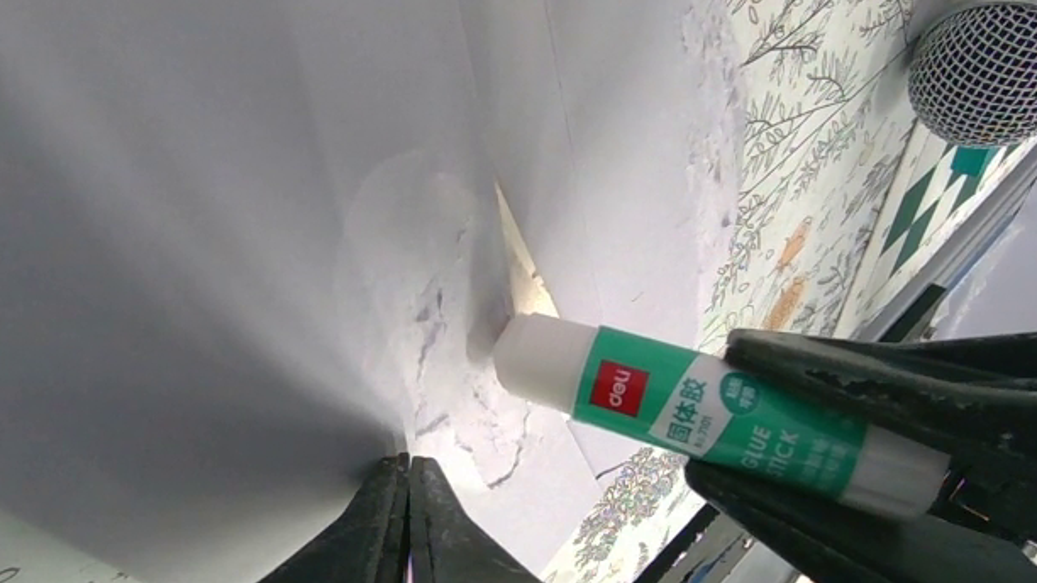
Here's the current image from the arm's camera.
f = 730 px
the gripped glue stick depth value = 12.9 centimeters
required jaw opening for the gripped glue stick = 1.6 centimeters
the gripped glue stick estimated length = 7.9 centimeters
